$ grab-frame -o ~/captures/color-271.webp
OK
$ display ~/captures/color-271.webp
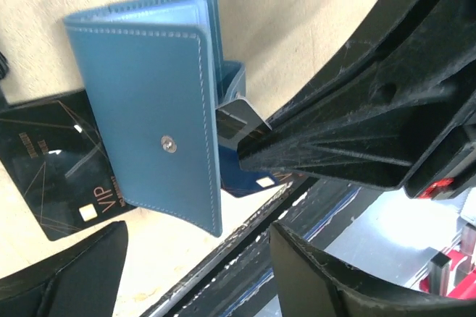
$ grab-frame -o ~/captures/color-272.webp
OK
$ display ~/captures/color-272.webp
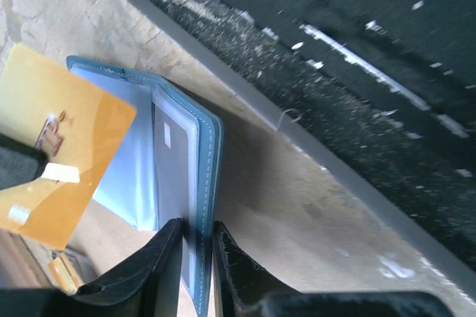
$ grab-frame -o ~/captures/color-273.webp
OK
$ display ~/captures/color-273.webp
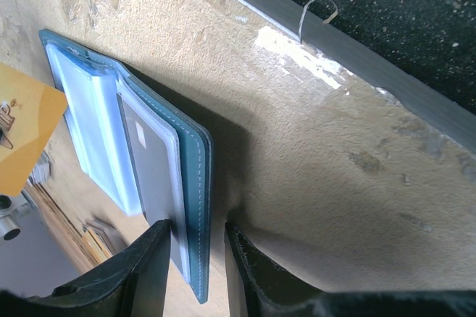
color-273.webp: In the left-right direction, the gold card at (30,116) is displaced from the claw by 105 mm to the left.
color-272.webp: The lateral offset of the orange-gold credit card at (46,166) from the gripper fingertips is 67 mm to the left.
